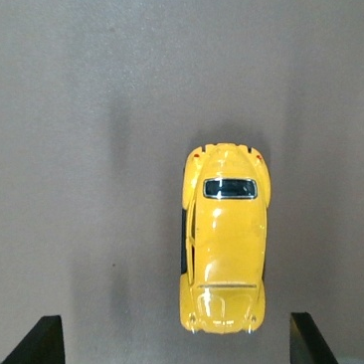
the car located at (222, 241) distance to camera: 19.4 cm
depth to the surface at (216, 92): 21.6 cm
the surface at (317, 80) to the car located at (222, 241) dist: 10.7 cm
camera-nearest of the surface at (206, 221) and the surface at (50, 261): the surface at (206, 221)
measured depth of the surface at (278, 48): 21.2 cm
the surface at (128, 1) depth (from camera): 20.9 cm
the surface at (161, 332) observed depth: 23.8 cm
